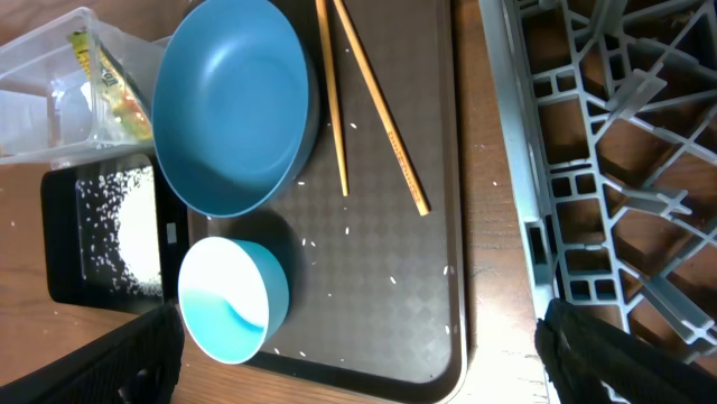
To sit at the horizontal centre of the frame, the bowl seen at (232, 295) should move right.
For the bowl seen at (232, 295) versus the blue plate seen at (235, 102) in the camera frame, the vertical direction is down.
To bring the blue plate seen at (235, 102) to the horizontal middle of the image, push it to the right.
